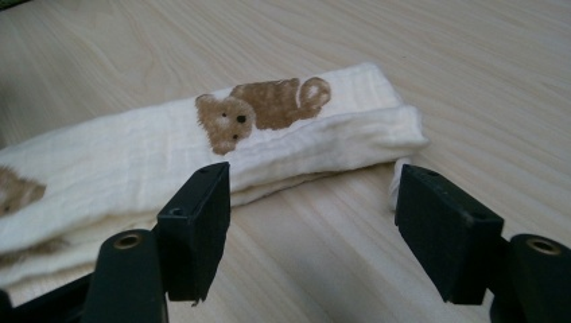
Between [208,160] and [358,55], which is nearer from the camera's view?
[208,160]

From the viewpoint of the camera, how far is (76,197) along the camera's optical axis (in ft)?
0.48

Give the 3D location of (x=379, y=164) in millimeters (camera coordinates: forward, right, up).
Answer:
(160, 52, -2)

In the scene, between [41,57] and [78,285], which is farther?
[41,57]

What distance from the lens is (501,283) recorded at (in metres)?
0.06

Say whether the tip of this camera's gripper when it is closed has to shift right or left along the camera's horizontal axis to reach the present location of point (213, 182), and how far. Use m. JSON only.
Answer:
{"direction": "left", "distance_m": 0.029}

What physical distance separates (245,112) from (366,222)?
0.297 feet

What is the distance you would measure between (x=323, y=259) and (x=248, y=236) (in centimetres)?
3.7

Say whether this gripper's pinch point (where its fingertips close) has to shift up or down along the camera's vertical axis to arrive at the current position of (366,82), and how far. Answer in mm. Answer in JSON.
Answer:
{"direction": "up", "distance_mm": 53}

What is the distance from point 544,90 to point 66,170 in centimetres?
29.0

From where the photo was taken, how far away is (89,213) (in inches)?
5.46

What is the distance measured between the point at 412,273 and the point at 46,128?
228mm

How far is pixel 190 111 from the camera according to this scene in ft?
0.57

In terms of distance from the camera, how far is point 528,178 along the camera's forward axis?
15.2cm

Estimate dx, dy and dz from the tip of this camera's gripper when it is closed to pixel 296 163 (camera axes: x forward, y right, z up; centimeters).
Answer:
(3.0, -0.3, 0.5)

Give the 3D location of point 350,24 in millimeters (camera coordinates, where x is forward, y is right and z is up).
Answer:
(233, 53, 109)

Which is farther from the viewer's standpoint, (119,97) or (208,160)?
(119,97)

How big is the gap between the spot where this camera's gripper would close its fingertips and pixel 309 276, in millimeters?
48

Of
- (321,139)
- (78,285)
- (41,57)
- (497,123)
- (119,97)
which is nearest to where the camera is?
(78,285)

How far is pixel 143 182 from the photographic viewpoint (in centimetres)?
14.6

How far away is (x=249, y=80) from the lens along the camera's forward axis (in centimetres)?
20.2

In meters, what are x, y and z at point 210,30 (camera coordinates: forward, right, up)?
(0.237, -0.060, 0.107)

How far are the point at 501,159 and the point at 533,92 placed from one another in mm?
66

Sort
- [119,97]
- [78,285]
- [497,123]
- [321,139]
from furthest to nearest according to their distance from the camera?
[119,97] > [497,123] > [321,139] > [78,285]

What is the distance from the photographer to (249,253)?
0.448 feet

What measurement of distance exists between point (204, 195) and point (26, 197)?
0.13 metres

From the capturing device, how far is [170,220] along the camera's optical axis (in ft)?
0.21
